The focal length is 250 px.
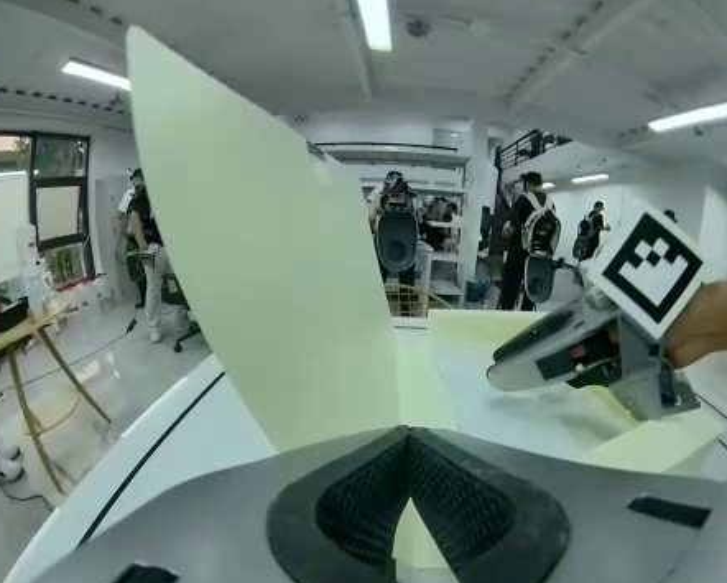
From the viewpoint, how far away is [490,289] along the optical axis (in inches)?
121.14

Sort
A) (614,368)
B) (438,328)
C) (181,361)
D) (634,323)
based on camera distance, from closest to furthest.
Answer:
(634,323)
(614,368)
(438,328)
(181,361)

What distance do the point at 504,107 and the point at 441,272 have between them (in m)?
2.539

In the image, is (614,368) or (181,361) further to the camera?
(181,361)

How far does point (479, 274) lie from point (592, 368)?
11.100 ft

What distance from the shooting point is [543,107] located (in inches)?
96.51

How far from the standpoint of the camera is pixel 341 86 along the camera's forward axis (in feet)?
9.568

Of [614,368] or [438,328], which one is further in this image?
[438,328]

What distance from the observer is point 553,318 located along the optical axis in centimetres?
18.5

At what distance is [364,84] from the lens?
2496 mm

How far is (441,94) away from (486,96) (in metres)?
0.604

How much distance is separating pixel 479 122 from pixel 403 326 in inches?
140.73

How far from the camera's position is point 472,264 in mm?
3082

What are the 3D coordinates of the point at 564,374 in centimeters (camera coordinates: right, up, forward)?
(16.9, -7.0, 16.1)

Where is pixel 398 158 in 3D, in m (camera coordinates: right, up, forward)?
(0.402, 1.665, 2.908)

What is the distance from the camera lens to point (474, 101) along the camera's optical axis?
2.690 m

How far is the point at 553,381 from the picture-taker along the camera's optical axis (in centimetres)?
17.0

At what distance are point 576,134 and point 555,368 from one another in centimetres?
438.1

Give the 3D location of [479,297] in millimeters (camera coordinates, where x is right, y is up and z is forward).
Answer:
(1525, -64, 3042)

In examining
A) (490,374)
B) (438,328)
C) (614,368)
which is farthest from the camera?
(438,328)

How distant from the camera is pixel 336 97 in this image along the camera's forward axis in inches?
118.58

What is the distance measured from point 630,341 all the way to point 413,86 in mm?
3851
